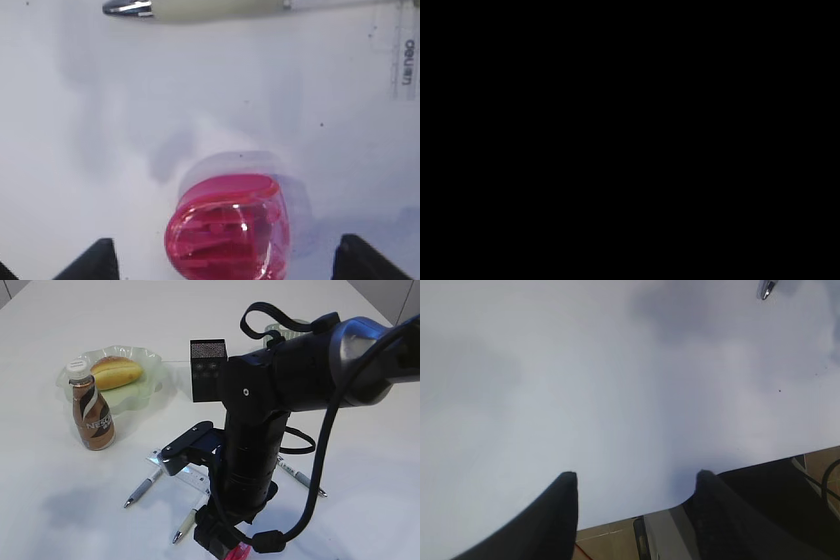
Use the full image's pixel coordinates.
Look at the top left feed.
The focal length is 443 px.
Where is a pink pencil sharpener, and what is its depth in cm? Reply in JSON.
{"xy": [231, 231], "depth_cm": 14.3}
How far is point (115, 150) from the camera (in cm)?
15.7
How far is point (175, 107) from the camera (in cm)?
14.9
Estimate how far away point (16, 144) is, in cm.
16.0
